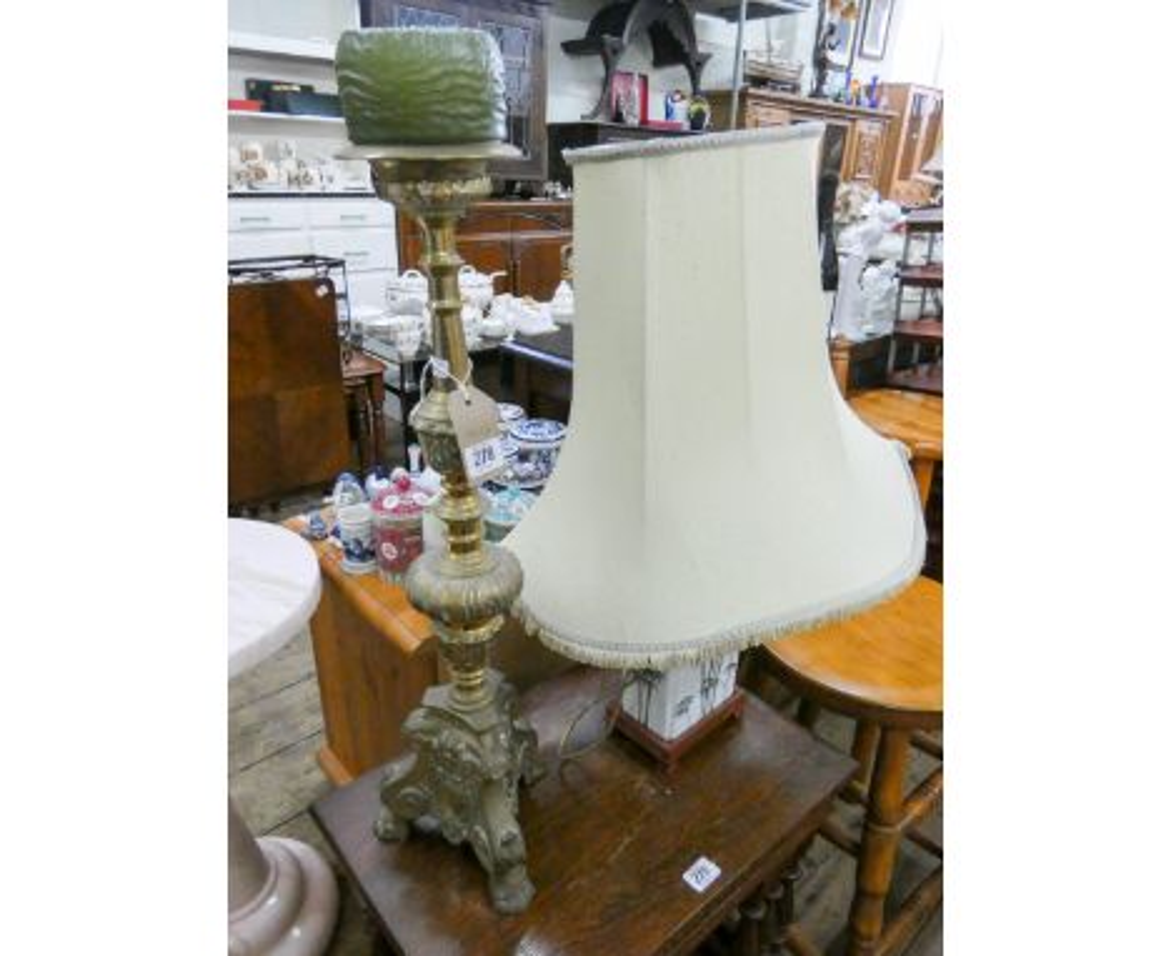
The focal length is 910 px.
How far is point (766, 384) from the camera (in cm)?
59.4
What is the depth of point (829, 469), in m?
0.63
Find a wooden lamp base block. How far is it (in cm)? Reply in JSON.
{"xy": [679, 742], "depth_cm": 81.1}
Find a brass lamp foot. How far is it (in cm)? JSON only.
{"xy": [466, 784], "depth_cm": 69.3}
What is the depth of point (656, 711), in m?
0.80
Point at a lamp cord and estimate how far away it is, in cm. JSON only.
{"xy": [606, 729], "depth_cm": 84.8}
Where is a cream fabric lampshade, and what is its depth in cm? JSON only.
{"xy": [709, 419], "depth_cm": 58.5}
